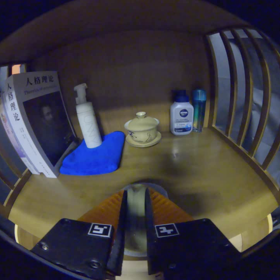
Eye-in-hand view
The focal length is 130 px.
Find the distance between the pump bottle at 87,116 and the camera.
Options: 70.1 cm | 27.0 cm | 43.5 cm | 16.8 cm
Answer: 27.0 cm
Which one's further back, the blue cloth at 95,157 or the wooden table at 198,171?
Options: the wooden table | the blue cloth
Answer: the blue cloth
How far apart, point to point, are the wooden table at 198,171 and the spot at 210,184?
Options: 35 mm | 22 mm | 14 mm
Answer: 35 mm
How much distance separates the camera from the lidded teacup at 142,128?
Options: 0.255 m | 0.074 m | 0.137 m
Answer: 0.255 m
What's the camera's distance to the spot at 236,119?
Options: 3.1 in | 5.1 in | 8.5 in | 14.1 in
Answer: 8.5 in
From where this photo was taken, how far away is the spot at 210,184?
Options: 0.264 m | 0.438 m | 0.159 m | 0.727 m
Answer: 0.159 m
